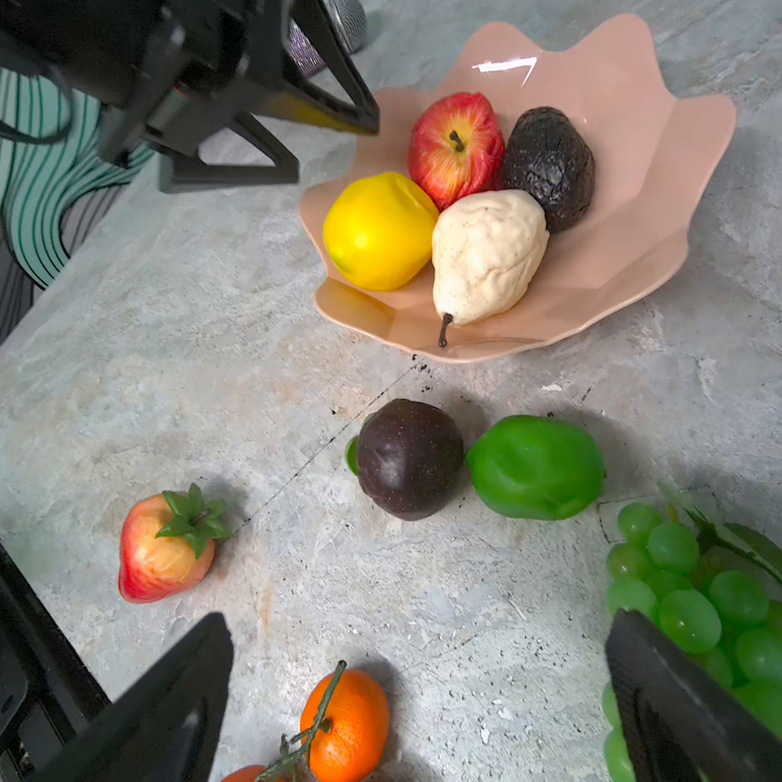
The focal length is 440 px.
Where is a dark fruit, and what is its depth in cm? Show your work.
Location: (408, 460)
Edges: (356, 459), (464, 459)
Apparent size = 464 − 356 = 108 px
True size ≈ 5.6 cm
Distance = focal length × true size ÷ apparent size = 440 × 5.6 ÷ 108 = 22.8 cm
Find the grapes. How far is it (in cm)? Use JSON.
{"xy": [709, 610], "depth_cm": 14.9}
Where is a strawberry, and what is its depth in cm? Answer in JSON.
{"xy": [165, 548], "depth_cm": 25.4}
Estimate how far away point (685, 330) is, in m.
0.252
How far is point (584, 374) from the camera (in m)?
0.261
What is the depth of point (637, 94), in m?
0.271
